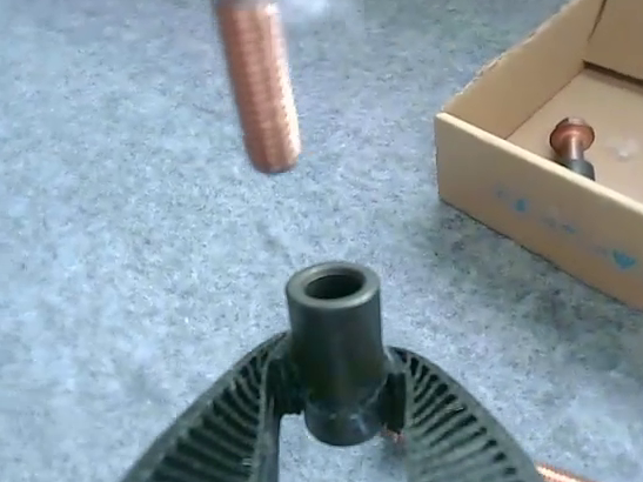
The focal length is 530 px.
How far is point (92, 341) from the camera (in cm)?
23.6
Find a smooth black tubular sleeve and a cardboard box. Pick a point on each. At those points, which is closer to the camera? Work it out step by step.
Smooth black tubular sleeve: pixel (336, 353), depth ≈ 10.2 cm
Cardboard box: pixel (637, 59), depth ≈ 28.7 cm
Comparison: 10.2 < 28.7
Closer to the camera: smooth black tubular sleeve
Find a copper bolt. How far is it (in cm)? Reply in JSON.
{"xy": [248, 15], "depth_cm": 7.6}
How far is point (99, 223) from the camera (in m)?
0.28
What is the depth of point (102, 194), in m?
0.30
